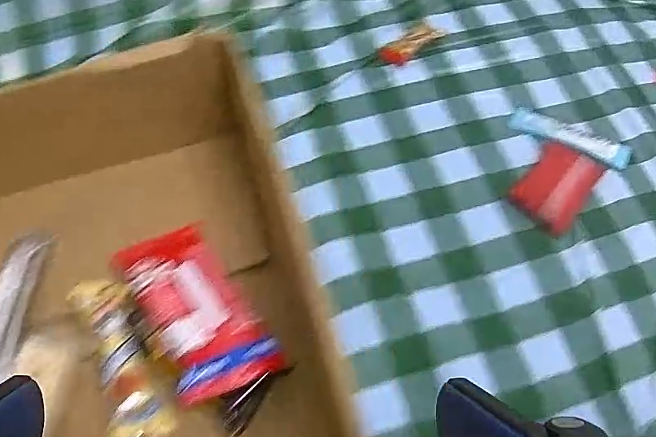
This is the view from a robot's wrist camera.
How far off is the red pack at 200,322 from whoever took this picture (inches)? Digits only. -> 14.2
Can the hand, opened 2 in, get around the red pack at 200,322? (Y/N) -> N
